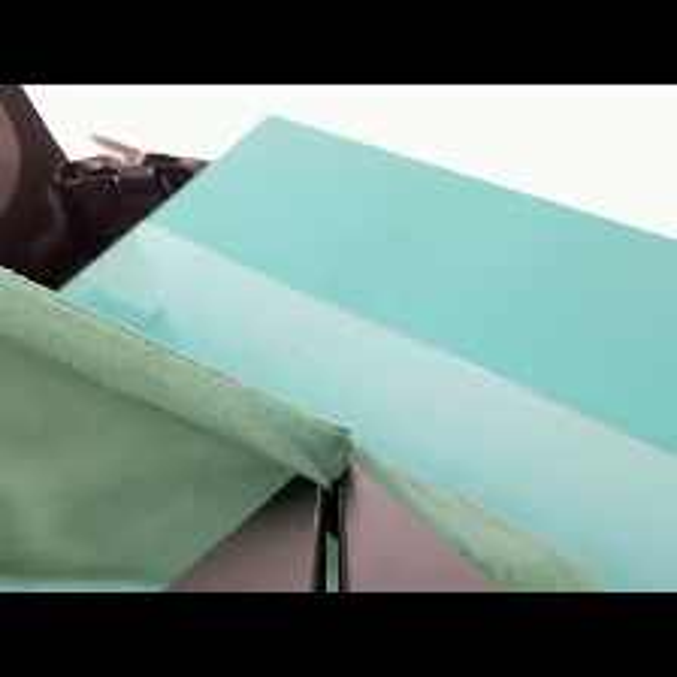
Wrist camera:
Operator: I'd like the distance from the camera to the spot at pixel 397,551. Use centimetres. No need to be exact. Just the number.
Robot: 12
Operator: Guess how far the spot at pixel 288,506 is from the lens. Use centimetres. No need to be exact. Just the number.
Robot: 14
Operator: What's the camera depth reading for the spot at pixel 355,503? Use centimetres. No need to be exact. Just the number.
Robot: 14
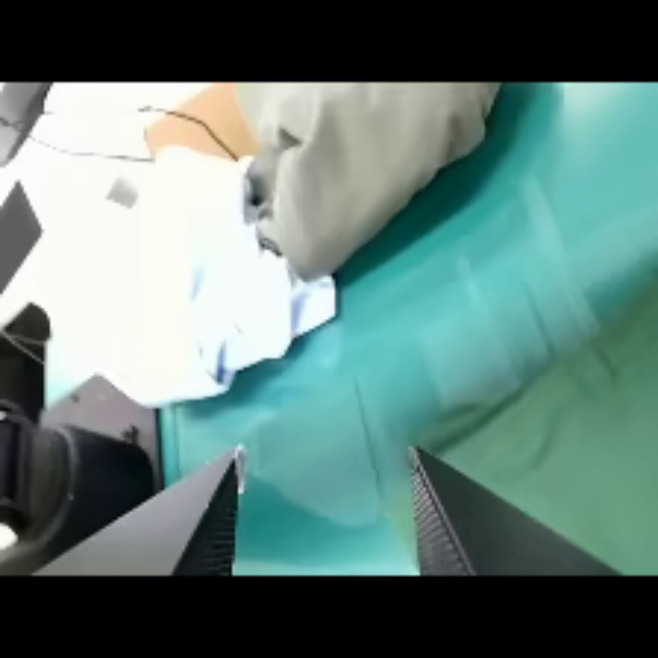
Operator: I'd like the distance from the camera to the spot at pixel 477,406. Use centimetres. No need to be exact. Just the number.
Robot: 37
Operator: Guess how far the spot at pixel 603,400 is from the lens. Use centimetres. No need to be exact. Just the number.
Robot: 33
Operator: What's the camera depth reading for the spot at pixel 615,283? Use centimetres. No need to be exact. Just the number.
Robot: 34
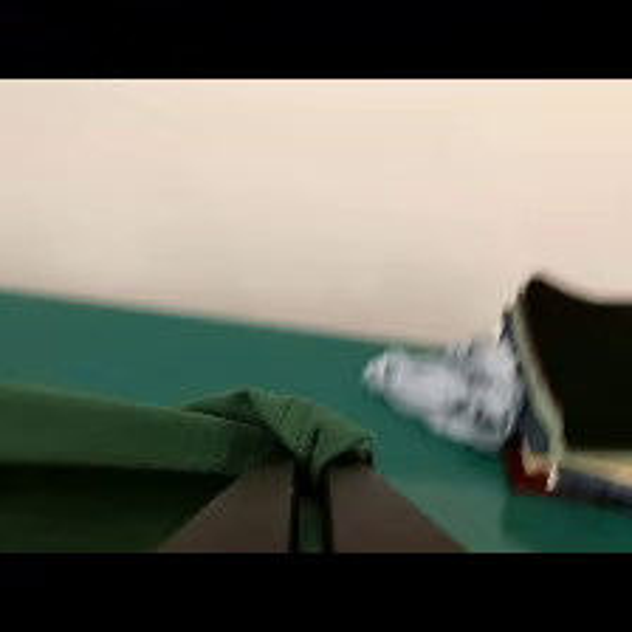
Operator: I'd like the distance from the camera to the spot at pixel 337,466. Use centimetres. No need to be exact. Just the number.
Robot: 14
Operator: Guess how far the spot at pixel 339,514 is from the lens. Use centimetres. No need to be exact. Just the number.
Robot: 12
